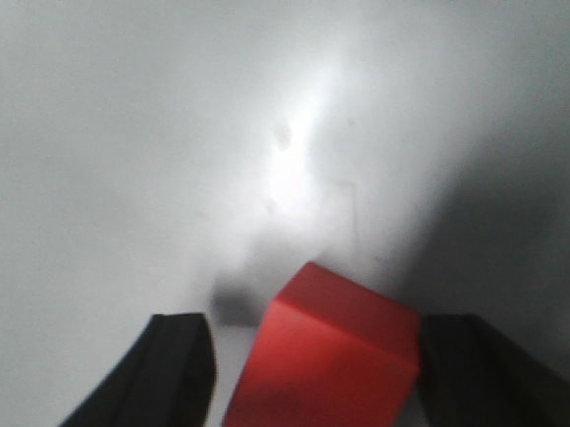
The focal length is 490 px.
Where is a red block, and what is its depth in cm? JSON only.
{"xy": [330, 373], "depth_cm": 11.1}
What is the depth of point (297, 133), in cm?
13.8
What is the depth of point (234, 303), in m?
0.150
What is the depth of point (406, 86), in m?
0.129
